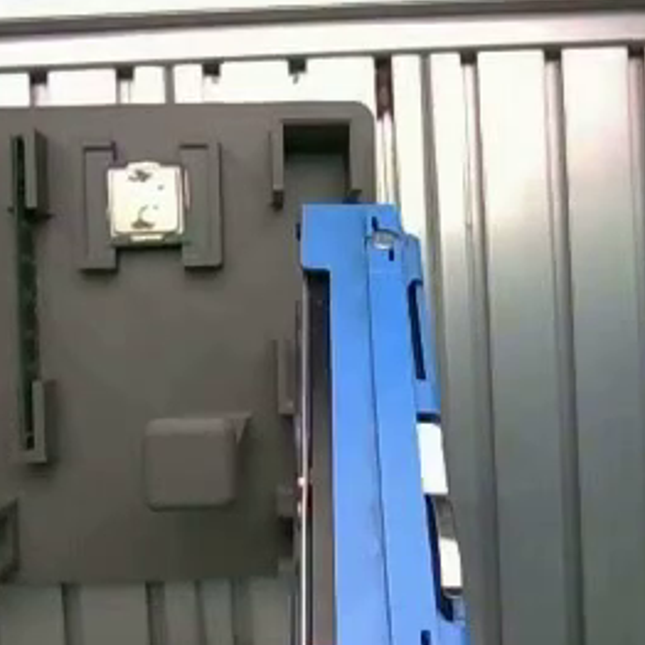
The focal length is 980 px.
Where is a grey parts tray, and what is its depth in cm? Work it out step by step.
Location: (112, 249)
Opposite edges: (143, 106), (150, 579)
Span in pixels = sqrt((150 - 143)^2 + (579 - 106)^2) = 473 px
Physical span ≈ 21.6 cm
Depth = focal length * physical span / span in pixels = 980 * 21.6 / 473 = 44.8 cm
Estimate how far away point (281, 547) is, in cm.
45.2
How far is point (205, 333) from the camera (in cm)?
44.5
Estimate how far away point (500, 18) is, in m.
0.454
